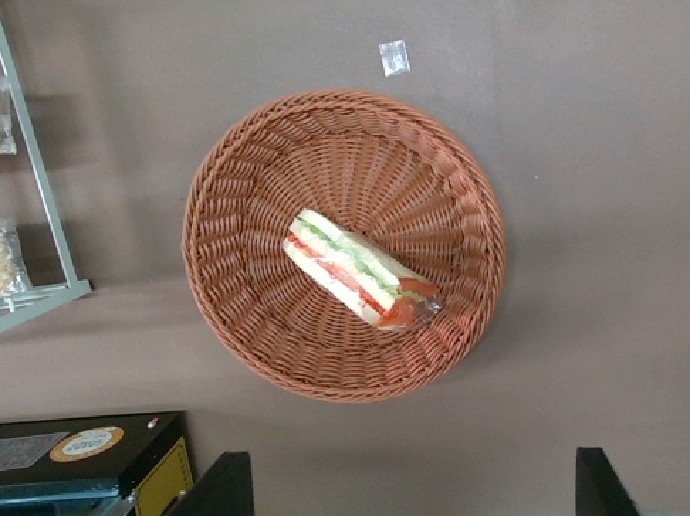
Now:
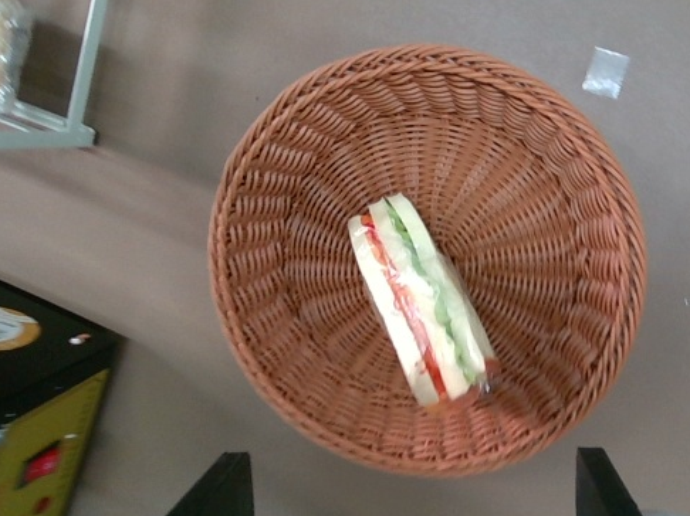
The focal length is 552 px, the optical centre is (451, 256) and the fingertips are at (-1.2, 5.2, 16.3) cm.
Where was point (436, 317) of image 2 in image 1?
[357, 269]
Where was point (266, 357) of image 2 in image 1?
[279, 364]
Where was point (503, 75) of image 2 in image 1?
[320, 98]
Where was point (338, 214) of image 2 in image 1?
[275, 245]
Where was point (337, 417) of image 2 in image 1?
[348, 379]
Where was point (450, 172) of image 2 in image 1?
[329, 177]
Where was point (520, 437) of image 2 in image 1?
[469, 324]
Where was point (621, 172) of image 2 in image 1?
[428, 117]
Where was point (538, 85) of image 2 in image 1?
[346, 92]
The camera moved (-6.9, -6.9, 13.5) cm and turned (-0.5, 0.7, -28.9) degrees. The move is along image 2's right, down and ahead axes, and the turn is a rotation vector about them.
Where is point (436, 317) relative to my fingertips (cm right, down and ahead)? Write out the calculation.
Same point in image 1: (357, 269)
Lens distortion: small
With the camera's turn undone = (357, 269) rotated by (0.5, -0.7, 28.9) degrees = (357, 216)
Parallax in y = 216 - 317 = -101 px
Pixels from centre = 216 - 256 = -40 px
Depth = (focal length * move down - pixels from centre * move ahead) / parallax = (552 * (-6.9) - (-40) * 13.5) / (-101) = (-3808.8 - (-540)) / (-101) = -3268.8 / (-101) = 32.4 cm
Right of the camera = (x - centre x) * depth / focal length = (436 - 451) * 32.4 / 552 = -0.9 cm
Down from the camera = (y - centre y) * depth / focal length = (317 - 256) * 32.4 / 552 = 3.6 cm
Offset = (right, down, depth) - fingertips = (-0.9, 3.6, 32.4) - (-1.2, 5.2, 16.3) = (0.3, -1.6, 16.1) cm
Between the fingers? no
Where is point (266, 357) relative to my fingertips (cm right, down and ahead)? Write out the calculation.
Same point in image 1: (279, 364)
Lens distortion: small
With the camera's turn undone = (279, 364) rotated by (0.5, -0.7, 28.9) degrees = (242, 261)
Parallax in y = 261 - 357 = -96 px
Pixels from centre = 261 - 256 = 5 px
Depth = (focal length * move down - pixels from centre * move ahead) / parallax = (552 * (-6.9) - 5 * 13.5) / (-96) = (-3808.8 - 67.5) / (-96) = -3876.3 / (-96) = 40.4 cm
Right of the camera = (x - centre x) * depth / focal length = (266 - 451) * 40.4 / 552 = -13.5 cm
Down from the camera = (y - centre y) * depth / focal length = (357 - 256) * 40.4 / 552 = 7.4 cm
Offset = (right, down, depth) - fingertips = (-13.5, 7.4, 40.4) - (-1.2, 5.2, 16.3) = (-12.3, 2.2, 24.1) cm
Between the fingers? no
